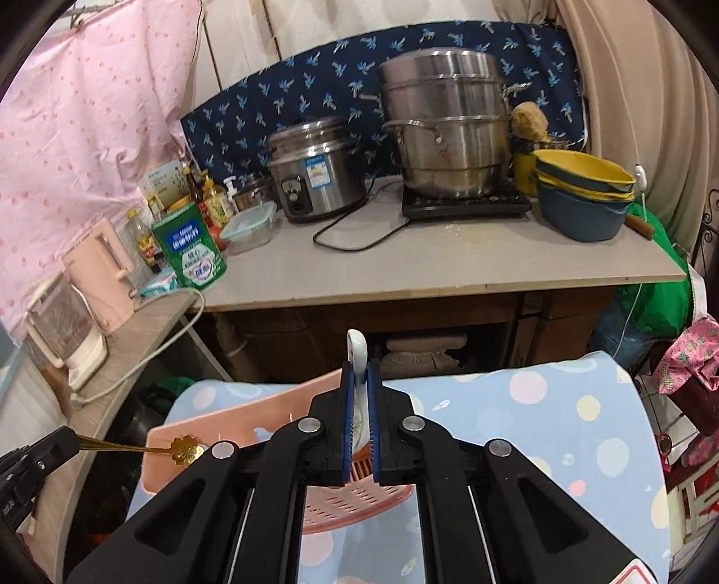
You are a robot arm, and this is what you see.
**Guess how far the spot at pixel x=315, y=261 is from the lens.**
roughly 53.7 cm

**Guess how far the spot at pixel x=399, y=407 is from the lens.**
roughly 8.8 cm

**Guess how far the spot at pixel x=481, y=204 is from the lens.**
roughly 50.4 cm

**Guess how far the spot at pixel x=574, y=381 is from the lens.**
roughly 25.1 cm

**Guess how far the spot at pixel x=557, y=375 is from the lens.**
roughly 26.5 cm

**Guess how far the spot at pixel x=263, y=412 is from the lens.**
roughly 17.1 cm

